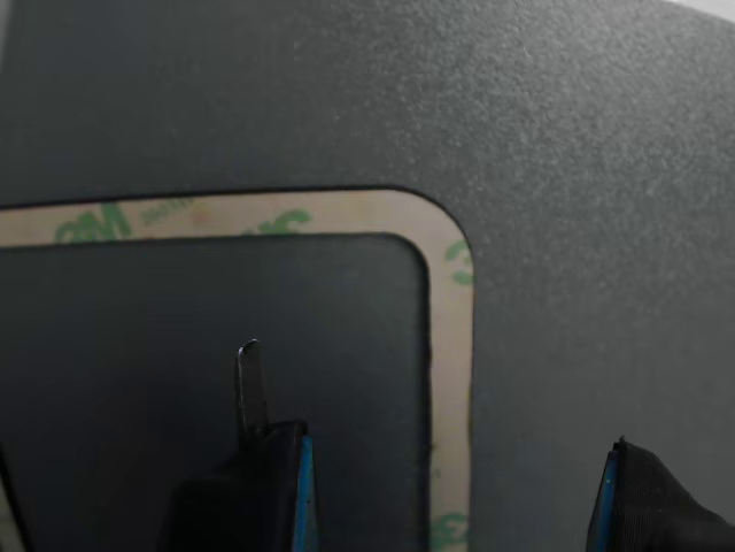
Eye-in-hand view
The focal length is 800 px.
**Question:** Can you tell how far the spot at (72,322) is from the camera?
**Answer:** approx. 21 cm

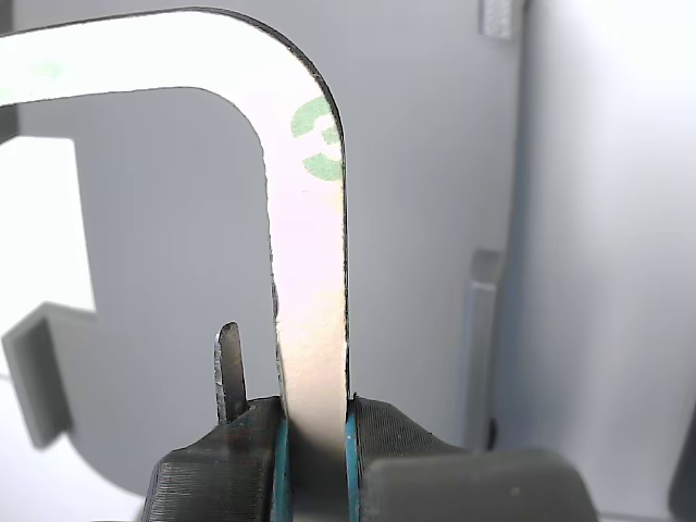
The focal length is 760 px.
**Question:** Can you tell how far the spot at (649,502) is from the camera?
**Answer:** approx. 28 cm

